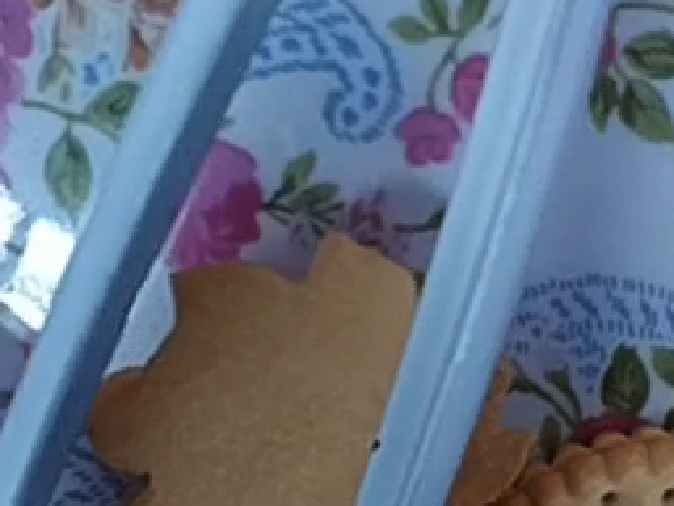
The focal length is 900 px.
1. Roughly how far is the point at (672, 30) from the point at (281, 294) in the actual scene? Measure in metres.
0.050 m.
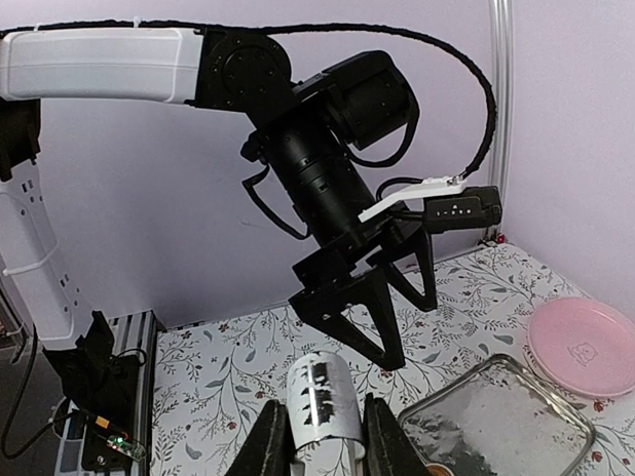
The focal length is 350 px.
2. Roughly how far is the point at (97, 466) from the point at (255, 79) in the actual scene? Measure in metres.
0.449 m.
